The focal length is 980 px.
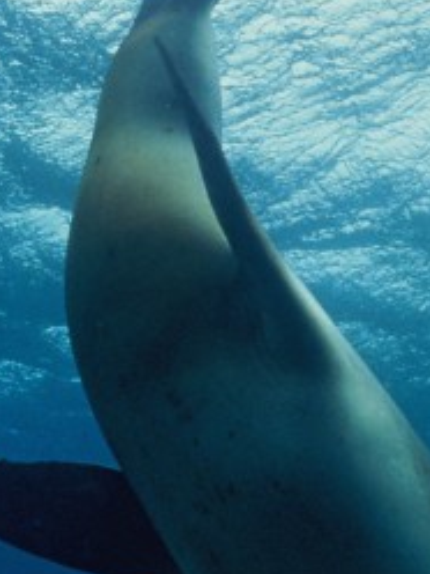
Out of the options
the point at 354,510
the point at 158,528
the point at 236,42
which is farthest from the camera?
the point at 236,42

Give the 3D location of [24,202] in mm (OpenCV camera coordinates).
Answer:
(-2717, -1216, 14445)

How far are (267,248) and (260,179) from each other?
10356 mm

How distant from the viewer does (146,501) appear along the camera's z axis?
2.04 m

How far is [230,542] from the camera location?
179 centimetres

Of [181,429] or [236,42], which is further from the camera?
[236,42]

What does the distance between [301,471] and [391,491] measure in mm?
166

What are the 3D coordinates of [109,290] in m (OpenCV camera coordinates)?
(-0.22, 0.01, 2.09)

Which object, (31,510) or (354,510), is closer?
(354,510)

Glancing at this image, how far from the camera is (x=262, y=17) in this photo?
30.4ft

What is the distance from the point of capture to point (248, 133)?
11.2 metres

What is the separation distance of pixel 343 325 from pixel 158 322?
14695 millimetres

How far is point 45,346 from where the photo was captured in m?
20.4

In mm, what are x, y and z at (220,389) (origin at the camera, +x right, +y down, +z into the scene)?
(13, 193, 1860)

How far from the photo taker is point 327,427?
1796 mm

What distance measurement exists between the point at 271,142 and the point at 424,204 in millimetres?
2383

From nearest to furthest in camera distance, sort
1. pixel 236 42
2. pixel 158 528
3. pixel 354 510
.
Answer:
pixel 354 510, pixel 158 528, pixel 236 42

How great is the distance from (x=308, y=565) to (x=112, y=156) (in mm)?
1162

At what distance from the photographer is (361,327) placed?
16.7 metres

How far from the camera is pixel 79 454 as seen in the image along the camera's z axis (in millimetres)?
28317

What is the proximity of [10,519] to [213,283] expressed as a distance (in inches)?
32.8

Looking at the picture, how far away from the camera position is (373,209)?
41.7 feet

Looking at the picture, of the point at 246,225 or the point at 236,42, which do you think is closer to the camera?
the point at 246,225
